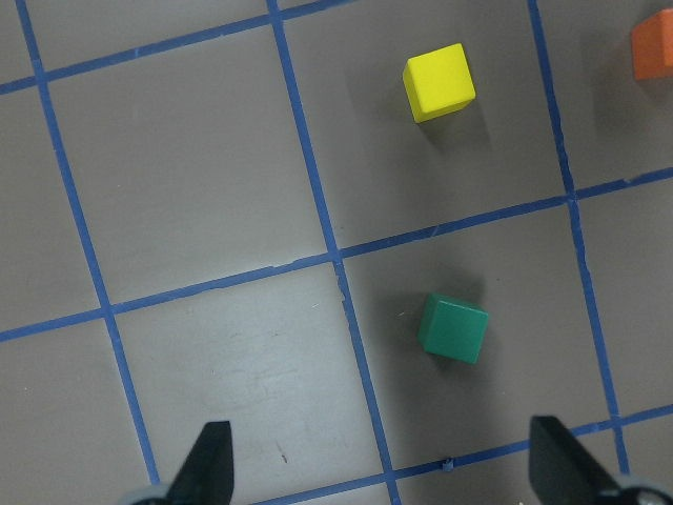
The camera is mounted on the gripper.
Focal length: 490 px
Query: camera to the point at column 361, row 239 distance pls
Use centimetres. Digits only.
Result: 49.0
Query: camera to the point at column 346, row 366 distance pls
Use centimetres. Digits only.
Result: 50.7
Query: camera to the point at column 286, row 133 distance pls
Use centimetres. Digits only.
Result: 47.6
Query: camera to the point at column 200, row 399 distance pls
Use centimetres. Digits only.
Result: 51.1
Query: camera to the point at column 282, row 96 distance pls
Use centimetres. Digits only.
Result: 47.1
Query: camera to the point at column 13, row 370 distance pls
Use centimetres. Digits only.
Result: 51.0
